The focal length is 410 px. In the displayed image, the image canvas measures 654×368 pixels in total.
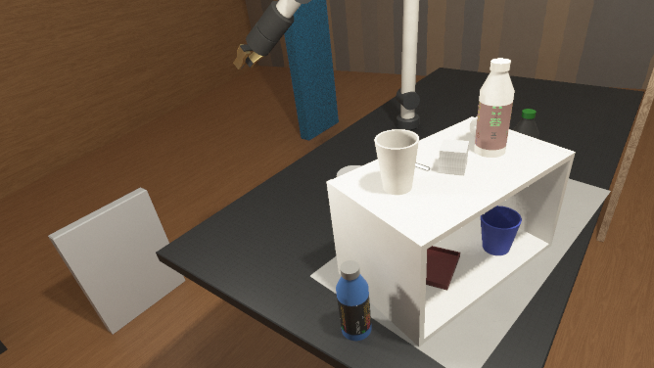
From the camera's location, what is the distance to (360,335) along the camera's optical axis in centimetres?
67.0

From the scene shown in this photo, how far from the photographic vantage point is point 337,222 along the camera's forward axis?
0.73 m

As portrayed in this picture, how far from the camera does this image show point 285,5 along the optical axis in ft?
3.31

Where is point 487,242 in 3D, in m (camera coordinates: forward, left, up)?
(0.783, -0.313, -0.114)

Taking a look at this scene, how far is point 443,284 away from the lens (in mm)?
728

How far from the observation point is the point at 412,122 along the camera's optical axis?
4.337 ft

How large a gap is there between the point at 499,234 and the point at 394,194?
25.2 centimetres

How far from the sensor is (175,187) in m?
2.81

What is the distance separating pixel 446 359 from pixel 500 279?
200mm

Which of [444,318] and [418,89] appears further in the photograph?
[418,89]

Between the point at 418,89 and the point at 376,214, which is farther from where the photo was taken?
the point at 418,89

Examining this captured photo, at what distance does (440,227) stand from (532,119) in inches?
21.26

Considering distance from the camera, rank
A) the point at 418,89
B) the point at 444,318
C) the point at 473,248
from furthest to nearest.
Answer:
the point at 418,89
the point at 473,248
the point at 444,318

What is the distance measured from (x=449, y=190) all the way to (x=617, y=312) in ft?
4.66

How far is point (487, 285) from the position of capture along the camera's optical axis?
2.389ft

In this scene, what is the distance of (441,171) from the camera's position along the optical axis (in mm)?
686

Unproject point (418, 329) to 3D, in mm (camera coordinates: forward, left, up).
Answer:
(629, -144, -228)
